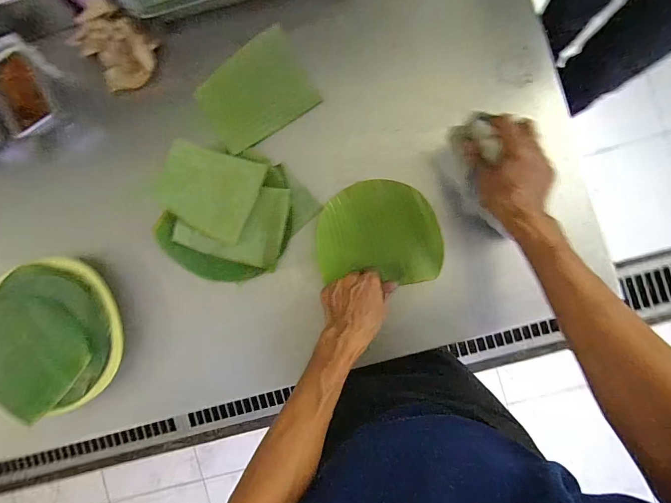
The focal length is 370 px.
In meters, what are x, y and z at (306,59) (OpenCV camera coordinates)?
(-0.047, -0.306, 0.580)

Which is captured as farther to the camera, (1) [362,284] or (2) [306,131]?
(2) [306,131]

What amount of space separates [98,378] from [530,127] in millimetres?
713

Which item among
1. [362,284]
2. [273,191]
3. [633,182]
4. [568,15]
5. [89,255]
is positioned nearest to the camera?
[362,284]

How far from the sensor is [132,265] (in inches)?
24.33

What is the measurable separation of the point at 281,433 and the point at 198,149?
1.375 feet

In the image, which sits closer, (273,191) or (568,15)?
(273,191)

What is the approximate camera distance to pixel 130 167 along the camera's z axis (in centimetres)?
59.8

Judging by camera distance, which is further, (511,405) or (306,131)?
(511,405)

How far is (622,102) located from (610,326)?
4.885 feet

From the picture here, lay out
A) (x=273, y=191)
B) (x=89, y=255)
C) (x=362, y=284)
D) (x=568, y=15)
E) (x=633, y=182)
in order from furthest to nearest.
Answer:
(x=633, y=182) > (x=568, y=15) > (x=89, y=255) > (x=273, y=191) > (x=362, y=284)

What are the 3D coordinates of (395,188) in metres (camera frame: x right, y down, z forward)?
(0.088, -0.095, 0.552)

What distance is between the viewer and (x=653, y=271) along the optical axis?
1.45 m

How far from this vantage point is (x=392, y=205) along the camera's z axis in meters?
0.56

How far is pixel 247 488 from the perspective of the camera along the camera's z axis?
1.106 feet

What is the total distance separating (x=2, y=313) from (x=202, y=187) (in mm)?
391

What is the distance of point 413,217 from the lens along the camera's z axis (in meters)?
0.56

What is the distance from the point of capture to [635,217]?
1.50 m

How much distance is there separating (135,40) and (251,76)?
0.18 m

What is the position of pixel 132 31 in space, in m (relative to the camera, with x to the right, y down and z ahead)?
(-0.307, -0.333, 0.543)

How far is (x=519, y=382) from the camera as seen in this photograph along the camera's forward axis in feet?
5.16

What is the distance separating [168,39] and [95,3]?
11.5 cm

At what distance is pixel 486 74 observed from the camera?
564 mm
